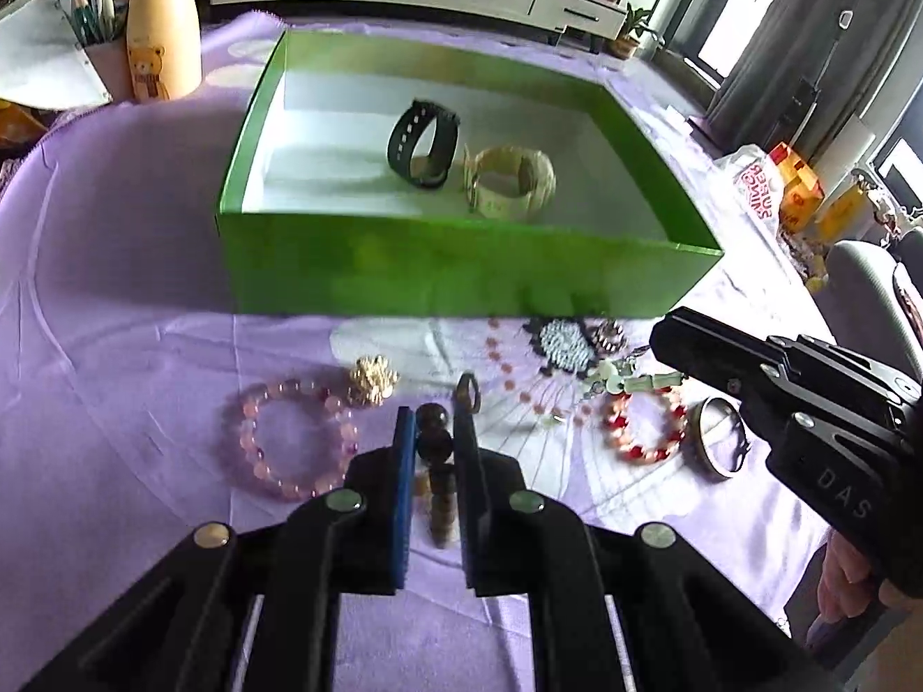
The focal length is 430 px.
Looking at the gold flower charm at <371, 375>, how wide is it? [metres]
Approx. 0.022 m

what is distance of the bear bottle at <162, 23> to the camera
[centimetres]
Approx. 24.1 cm

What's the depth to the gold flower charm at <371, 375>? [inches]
Approx. 7.6 in

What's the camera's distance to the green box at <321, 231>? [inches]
Approx. 6.5 in

